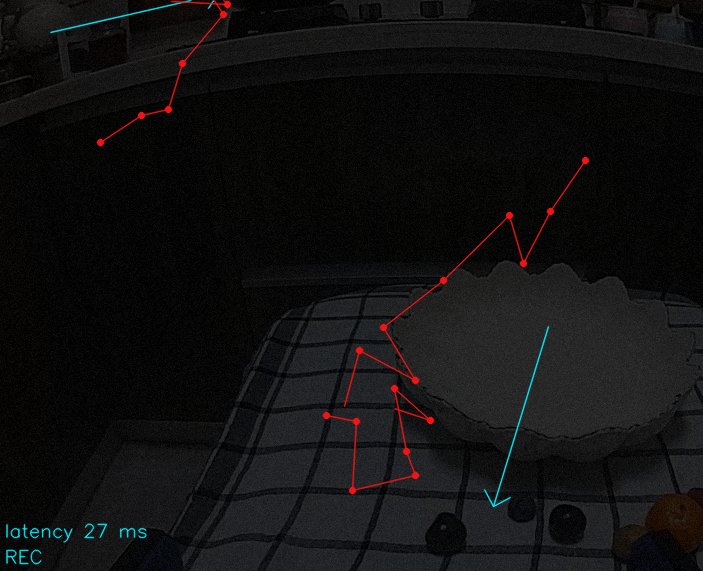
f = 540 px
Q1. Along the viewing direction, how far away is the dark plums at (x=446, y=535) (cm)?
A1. 33.3 centimetres

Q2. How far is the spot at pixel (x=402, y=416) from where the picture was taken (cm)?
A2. 47.4 centimetres

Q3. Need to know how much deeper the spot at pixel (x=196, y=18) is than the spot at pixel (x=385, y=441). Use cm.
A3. 77.7 centimetres

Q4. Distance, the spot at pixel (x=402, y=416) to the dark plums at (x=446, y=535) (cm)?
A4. 15.1 centimetres

